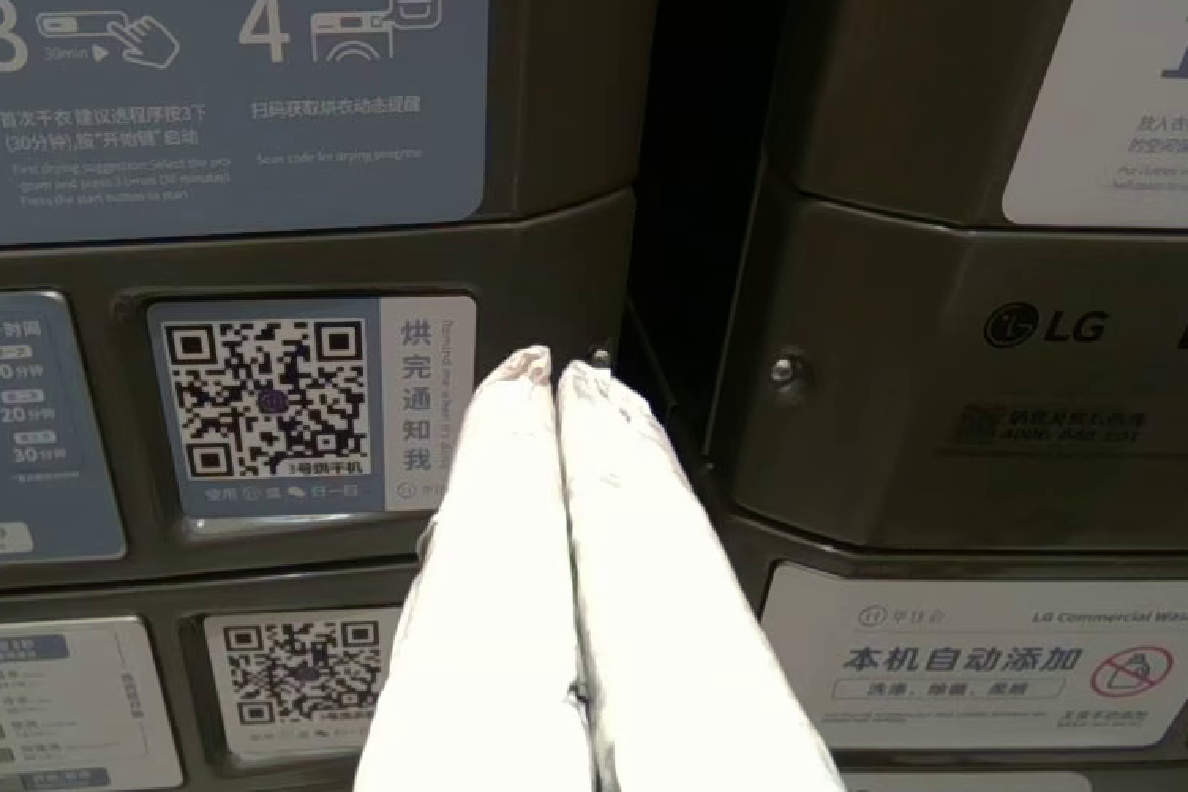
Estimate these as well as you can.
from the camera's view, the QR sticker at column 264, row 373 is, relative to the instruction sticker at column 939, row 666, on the left.
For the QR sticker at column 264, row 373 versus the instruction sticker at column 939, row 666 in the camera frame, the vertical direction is up.
